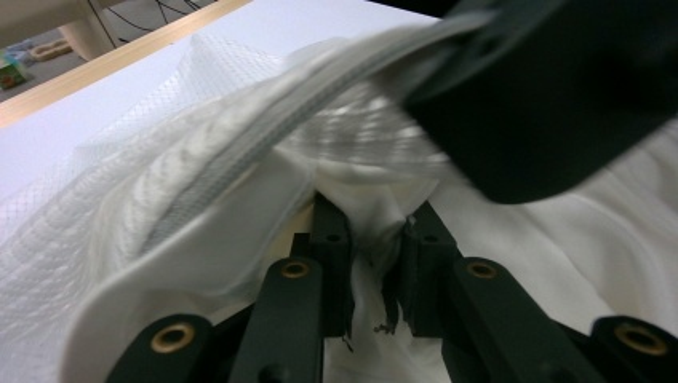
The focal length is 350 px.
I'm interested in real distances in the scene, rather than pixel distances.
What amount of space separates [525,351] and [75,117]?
1.222ft

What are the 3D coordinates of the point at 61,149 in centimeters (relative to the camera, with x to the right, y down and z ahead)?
(-22.3, -3.4, 27.8)

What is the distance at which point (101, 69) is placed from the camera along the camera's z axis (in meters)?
0.360

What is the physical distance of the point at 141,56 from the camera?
14.69 inches

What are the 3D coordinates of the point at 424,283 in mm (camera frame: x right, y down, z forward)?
(20, 21, 80)

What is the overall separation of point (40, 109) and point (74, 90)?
0.112 feet

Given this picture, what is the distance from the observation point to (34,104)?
0.324m

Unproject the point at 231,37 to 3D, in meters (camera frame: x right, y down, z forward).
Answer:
(-0.117, -0.169, 0.378)

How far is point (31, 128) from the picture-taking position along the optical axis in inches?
11.70

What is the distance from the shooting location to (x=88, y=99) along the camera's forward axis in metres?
0.321

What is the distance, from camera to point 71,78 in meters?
0.349

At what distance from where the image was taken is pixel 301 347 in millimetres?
55

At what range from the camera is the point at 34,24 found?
3.634 feet

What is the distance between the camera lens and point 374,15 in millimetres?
396
